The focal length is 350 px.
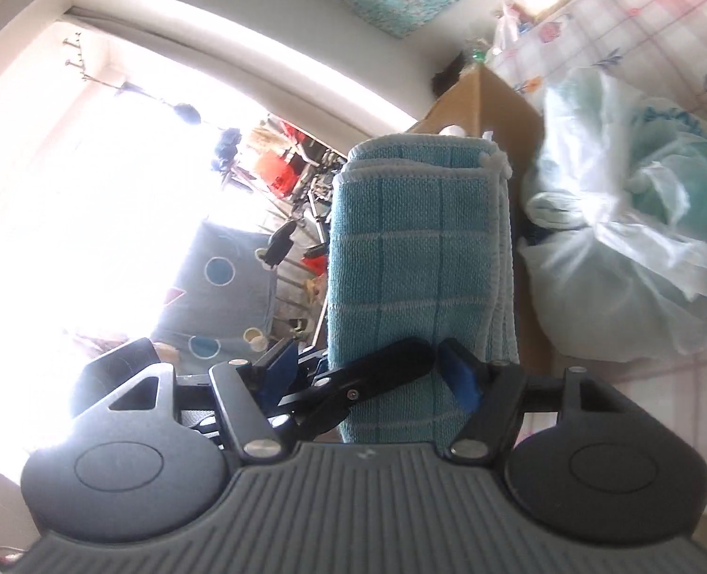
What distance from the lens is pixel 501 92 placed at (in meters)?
0.35

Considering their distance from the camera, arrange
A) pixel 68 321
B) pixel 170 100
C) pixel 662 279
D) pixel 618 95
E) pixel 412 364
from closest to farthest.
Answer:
1. pixel 412 364
2. pixel 662 279
3. pixel 618 95
4. pixel 68 321
5. pixel 170 100

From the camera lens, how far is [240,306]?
8.284ft

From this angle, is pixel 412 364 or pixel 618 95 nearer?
pixel 412 364

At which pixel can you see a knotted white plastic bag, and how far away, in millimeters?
(629, 239), 156 millimeters

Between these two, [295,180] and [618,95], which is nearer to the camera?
[618,95]

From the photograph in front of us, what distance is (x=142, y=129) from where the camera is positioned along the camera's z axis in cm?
238.8

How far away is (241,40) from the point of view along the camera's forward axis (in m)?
1.39

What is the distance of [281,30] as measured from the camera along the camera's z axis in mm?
1384

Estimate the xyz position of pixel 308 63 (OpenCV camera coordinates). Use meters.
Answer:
(-0.232, -1.082, 1.469)

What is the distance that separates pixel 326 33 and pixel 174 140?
5.640 ft

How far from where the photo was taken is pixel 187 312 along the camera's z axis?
234.5cm

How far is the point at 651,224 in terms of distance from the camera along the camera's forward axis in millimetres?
147

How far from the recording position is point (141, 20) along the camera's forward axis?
126.9 centimetres

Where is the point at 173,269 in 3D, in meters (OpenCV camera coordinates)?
(-1.337, -0.115, 2.395)

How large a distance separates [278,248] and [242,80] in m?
1.10

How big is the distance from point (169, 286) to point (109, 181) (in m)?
1.01

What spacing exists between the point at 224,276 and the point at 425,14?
7.222ft
